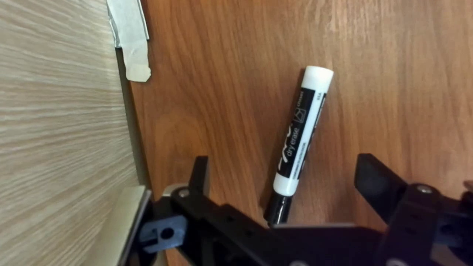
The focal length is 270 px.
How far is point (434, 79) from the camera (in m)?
0.19
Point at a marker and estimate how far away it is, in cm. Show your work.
Position in the image: (317, 75)
Edges: (284, 143), (307, 150)
Span in pixels = √((307 - 284)² + (150 - 143)²) = 24 px
Actual span ≈ 1.6 cm
Distance = focal length · actual span / span in pixels = 270 · 1.6 / 24 = 18.0 cm
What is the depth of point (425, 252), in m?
0.07
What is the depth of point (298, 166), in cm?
19.4
